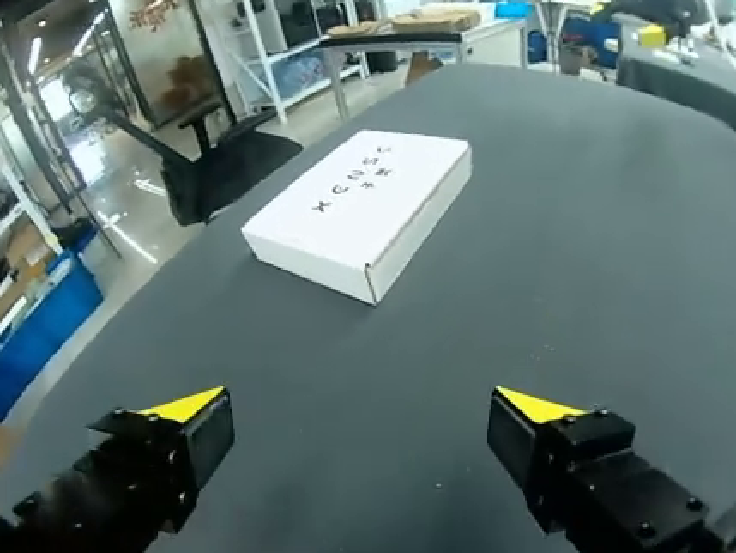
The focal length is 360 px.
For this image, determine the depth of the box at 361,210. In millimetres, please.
306 millimetres.
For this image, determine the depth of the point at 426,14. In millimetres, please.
1319 millimetres.
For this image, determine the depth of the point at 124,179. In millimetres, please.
2912 millimetres.
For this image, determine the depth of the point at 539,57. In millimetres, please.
3074 millimetres.
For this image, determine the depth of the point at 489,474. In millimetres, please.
175 millimetres.
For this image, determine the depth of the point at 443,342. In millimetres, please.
245 millimetres.
